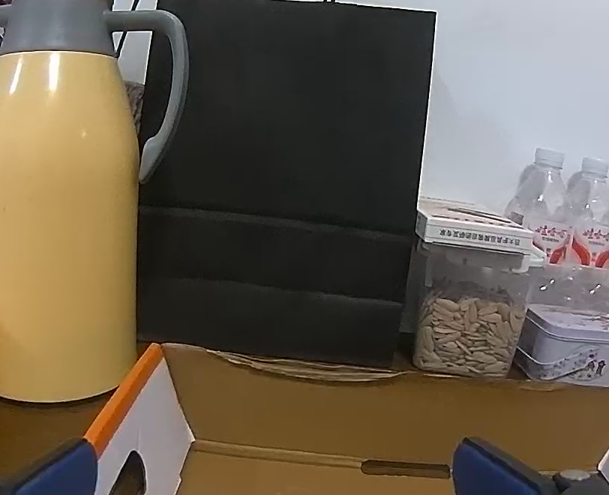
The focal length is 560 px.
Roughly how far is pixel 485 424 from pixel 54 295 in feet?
0.978

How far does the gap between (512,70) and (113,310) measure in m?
0.482

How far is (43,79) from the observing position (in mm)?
339

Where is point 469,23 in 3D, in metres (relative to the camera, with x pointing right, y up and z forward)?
(0.182, 0.250, 0.567)

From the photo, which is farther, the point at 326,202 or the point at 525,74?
the point at 525,74

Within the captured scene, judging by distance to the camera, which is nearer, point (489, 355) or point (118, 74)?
point (118, 74)

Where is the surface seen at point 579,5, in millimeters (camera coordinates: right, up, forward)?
(323, 291, 559)

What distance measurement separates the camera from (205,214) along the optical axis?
0.495 metres

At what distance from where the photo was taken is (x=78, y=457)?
115 millimetres

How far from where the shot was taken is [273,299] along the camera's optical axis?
502 millimetres

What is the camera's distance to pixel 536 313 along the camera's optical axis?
1.737 ft

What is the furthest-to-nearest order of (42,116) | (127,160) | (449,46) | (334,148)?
(449,46), (334,148), (127,160), (42,116)

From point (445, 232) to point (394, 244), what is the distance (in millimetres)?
55

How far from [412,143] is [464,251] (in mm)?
103

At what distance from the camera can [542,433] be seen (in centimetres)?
33.2

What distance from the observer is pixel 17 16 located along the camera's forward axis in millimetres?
339

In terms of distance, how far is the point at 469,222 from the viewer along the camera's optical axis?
455 millimetres

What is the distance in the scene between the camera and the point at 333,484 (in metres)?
0.314

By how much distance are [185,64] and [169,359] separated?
0.205 m

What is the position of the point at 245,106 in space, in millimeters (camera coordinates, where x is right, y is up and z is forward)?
(-51, 126, 484)

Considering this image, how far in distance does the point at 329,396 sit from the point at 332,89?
10.66 inches

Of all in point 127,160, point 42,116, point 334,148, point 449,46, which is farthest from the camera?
point 449,46

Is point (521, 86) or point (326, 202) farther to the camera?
point (521, 86)
